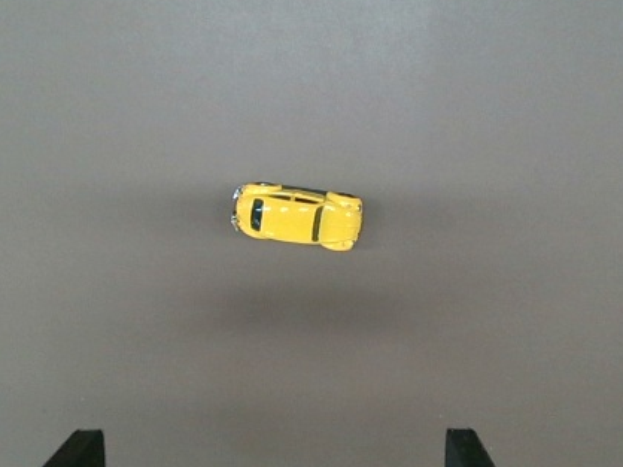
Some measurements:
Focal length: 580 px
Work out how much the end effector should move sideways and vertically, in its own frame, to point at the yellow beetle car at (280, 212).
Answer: In gripper coordinates, pointing the fingers straight at the yellow beetle car at (280, 212) calls for a shift of 0.6 inches to the left and 1.7 inches up.
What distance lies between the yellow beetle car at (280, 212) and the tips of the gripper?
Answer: Around 12.1 inches to the yellow beetle car at (280, 212).
